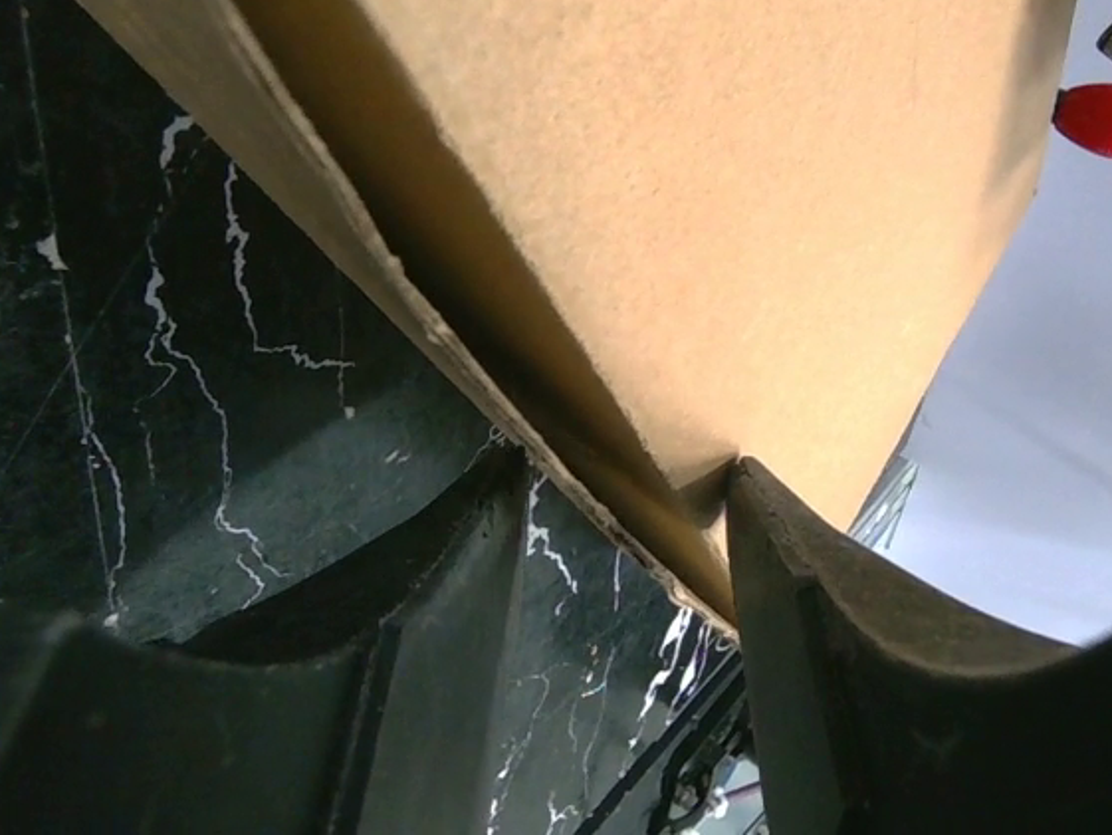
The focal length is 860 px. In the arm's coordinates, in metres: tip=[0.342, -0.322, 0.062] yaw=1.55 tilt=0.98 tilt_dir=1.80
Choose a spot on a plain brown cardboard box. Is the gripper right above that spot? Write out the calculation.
Plain brown cardboard box: at (637, 119)
Where the gripper would land: (622, 469)
Error right in the image ≈ -0.013 m
Error up in the image ≈ 0.070 m
Image right, in the arm's axes = (cos(yaw), sin(yaw)) = (cos(1.55), sin(1.55)) = (0.021, 1.000)
Image up, in the arm's axes = (-sin(yaw), cos(yaw)) = (-1.000, 0.021)
Move = error right × image right + error up × image up = -0.013 × (0.021, 1.000) + 0.070 × (-1.000, 0.021) = (-0.070, -0.012) m
Goal = tip + move = (0.342, -0.322) + (-0.070, -0.012) = (0.272, -0.334) m
Distance to move = √((-0.070)² + (-0.012)²) = 0.071 m
Lined up (within 0.02 m)? 0.071 ≥ 0.02, so no
